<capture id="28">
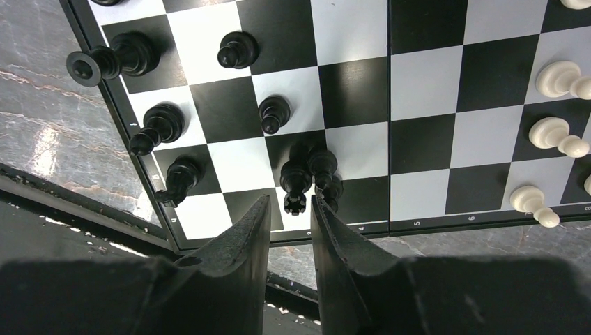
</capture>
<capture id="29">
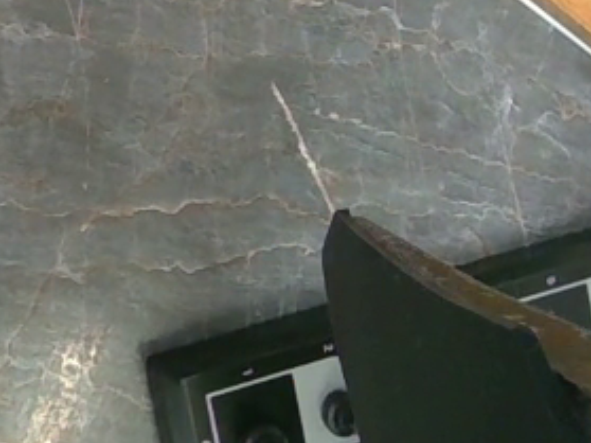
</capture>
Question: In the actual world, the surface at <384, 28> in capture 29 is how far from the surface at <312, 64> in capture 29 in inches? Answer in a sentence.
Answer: The surface at <384, 28> in capture 29 and the surface at <312, 64> in capture 29 are 1.3 inches apart.

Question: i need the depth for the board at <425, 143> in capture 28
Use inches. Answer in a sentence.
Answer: The board at <425, 143> in capture 28 appears at a camera distance of 6.1 inches.

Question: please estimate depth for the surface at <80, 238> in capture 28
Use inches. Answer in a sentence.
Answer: By my estimate, the surface at <80, 238> in capture 28 is 8.7 inches from the camera.

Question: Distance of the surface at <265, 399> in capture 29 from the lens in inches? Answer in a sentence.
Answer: The surface at <265, 399> in capture 29 appears at a camera distance of 13.0 inches.

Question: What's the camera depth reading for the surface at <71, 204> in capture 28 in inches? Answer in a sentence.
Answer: Seen from the camera, the surface at <71, 204> in capture 28 lies at a depth of 8.3 inches.

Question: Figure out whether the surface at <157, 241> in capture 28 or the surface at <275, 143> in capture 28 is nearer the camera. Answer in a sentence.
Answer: Depth-wise, of the surface at <275, 143> in capture 28 and the surface at <157, 241> in capture 28, the nearer is the surface at <275, 143> in capture 28.

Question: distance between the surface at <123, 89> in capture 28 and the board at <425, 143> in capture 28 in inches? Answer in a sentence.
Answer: The vector from the surface at <123, 89> in capture 28 to the board at <425, 143> in capture 28 has a length of 6.1 inches.

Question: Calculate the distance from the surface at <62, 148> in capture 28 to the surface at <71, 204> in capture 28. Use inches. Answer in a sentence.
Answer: The 3D distance between the surface at <62, 148> in capture 28 and the surface at <71, 204> in capture 28 comes to 1.9 inches.

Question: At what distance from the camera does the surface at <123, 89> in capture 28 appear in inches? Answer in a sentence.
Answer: Looking through the camera, the surface at <123, 89> in capture 28 is about 5.9 inches away.

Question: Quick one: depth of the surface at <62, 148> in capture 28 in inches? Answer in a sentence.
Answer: The depth of the surface at <62, 148> in capture 28 is 7.3 inches.

